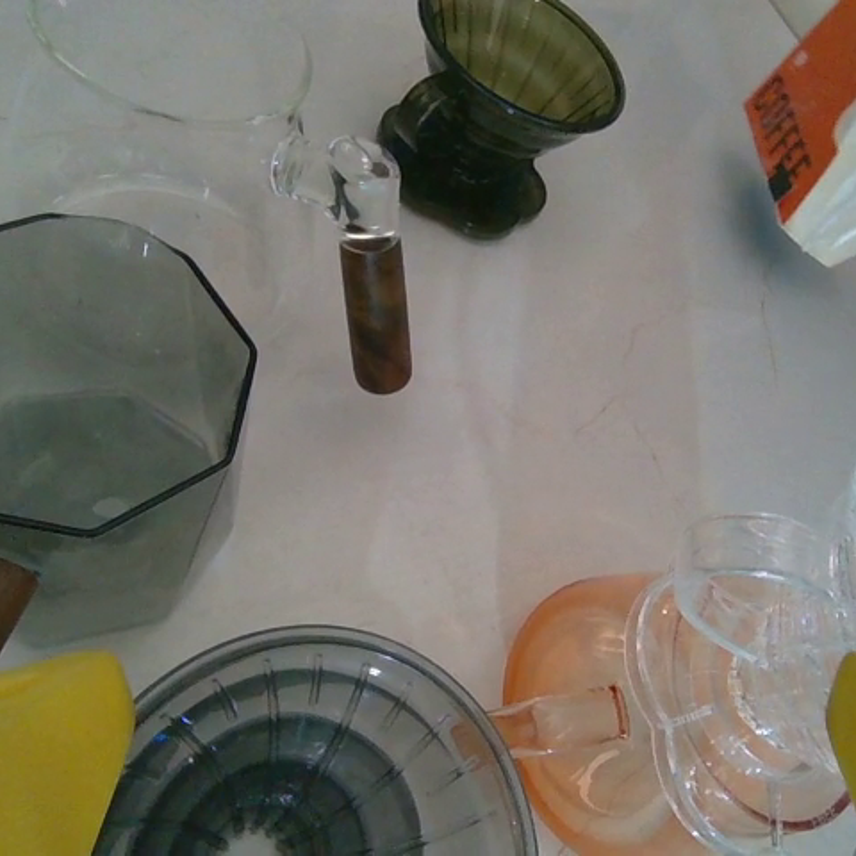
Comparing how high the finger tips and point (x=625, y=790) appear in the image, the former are higher.
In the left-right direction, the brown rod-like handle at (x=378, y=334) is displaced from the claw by 3.4 cm left.
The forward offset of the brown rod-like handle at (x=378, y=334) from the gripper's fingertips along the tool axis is 16.4 cm.
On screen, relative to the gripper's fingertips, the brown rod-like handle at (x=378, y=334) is higher.
